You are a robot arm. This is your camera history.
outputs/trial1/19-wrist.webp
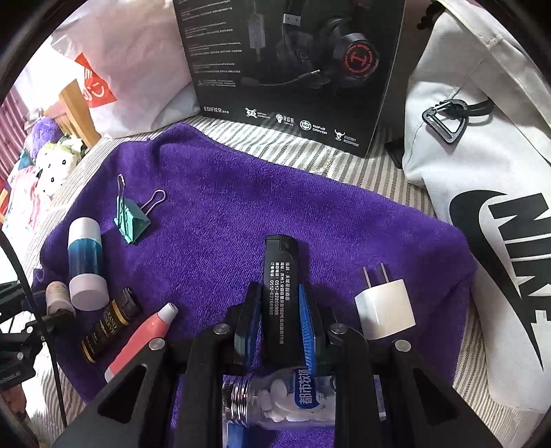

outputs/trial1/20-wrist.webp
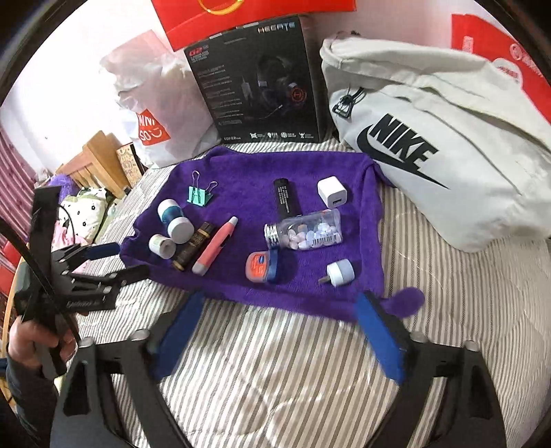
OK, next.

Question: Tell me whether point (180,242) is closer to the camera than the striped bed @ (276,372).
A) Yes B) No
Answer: B)

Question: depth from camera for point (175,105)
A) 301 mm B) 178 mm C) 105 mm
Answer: A)

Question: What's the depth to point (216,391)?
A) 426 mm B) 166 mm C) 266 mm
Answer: B)

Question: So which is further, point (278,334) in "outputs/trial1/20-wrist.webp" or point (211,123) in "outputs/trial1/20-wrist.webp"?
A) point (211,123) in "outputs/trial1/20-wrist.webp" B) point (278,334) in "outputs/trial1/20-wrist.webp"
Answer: A)

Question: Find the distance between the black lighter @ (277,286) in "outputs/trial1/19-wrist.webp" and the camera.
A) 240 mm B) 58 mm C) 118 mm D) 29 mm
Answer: C)

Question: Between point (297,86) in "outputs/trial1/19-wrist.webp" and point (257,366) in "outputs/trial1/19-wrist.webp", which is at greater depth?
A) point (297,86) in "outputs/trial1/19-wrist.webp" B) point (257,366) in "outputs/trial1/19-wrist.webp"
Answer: A)

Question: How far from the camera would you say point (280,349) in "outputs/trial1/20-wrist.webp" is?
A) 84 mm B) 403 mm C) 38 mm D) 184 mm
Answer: D)

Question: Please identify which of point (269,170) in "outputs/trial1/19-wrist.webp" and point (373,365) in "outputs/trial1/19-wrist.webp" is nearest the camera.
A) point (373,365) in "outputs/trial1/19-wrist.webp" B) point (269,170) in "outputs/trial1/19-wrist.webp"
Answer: A)

